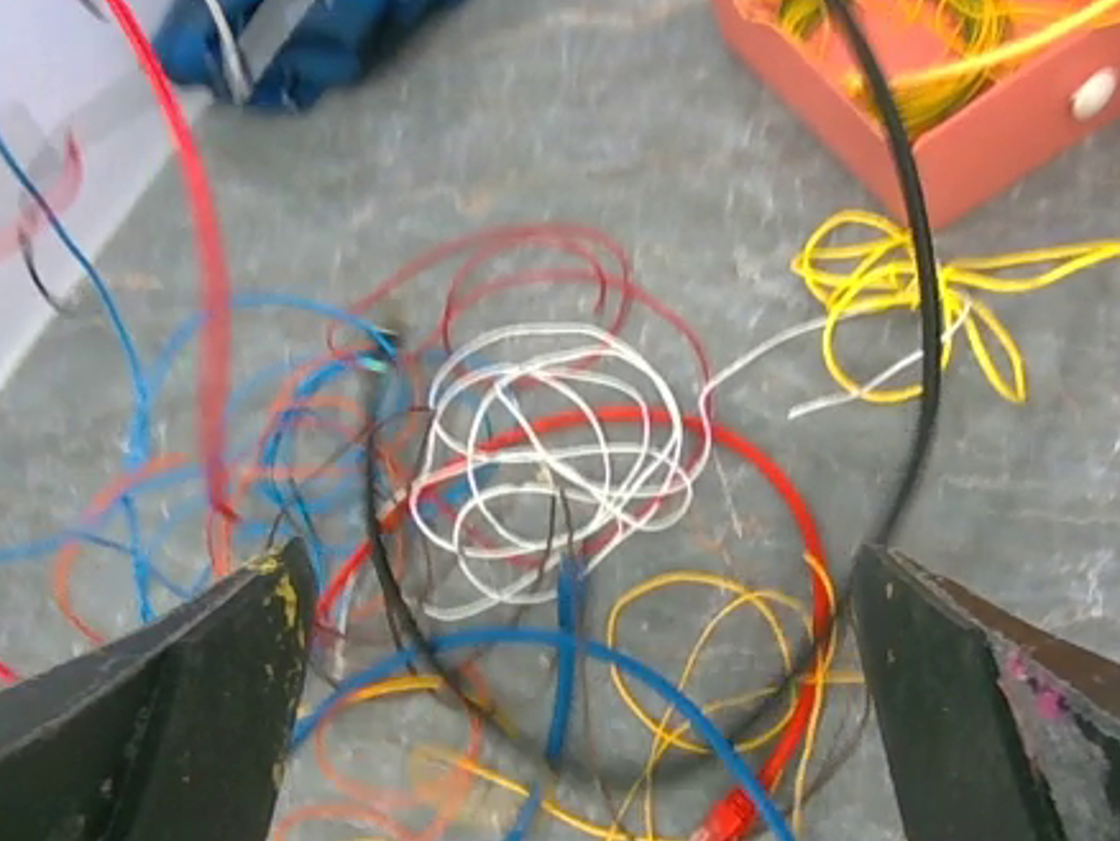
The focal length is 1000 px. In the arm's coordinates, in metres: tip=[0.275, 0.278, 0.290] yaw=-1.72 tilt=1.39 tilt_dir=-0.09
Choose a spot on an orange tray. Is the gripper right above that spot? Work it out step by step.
Orange tray: at (1024, 118)
Where the gripper would land: (817, 831)
Gap right in the picture ~ 0.131 m
Gap up in the picture ~ 0.283 m
Picture right, in the arm's axes = (cos(yaw), sin(yaw)) = (cos(-1.72), sin(-1.72)) = (-0.149, -0.989)
Picture up, in the arm's axes = (-sin(yaw), cos(yaw)) = (0.989, -0.149)
Move = gap right * picture right + gap up * picture up = 0.131 * (-0.149, -0.989) + 0.283 * (0.989, -0.149) = (0.260, -0.172) m
Target = tip + move = (0.275, 0.278) + (0.260, -0.172) = (0.535, 0.106) m
Length of the move = sqrt(0.260**2 + (-0.172)**2) = 0.312 m
Lined up (within 0.02 m)? 0.312 >= 0.02, so no
